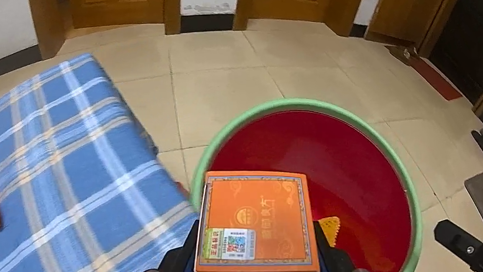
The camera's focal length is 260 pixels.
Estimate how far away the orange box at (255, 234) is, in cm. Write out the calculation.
Physical size: about 4.3 cm
Opposite edges: (198, 234), (315, 236)
Size in the image = sqrt((315 - 198)^2 + (236 - 234)^2) = 117 px
Distance = focal length * physical size / size in the image = 260 * 4.3 / 117 = 9.6 cm
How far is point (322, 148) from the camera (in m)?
0.348
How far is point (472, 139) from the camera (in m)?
1.368
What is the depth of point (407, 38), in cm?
204.7
